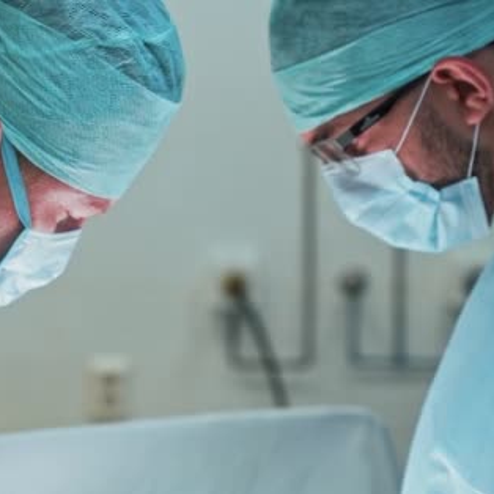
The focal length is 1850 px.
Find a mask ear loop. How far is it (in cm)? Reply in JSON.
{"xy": [414, 115], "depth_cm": 165.3}
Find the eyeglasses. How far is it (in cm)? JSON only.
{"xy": [354, 132], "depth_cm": 169.3}
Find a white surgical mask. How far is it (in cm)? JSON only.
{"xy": [409, 200], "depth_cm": 170.3}
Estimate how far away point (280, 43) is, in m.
1.695
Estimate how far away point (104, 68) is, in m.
1.520
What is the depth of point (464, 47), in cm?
160.5
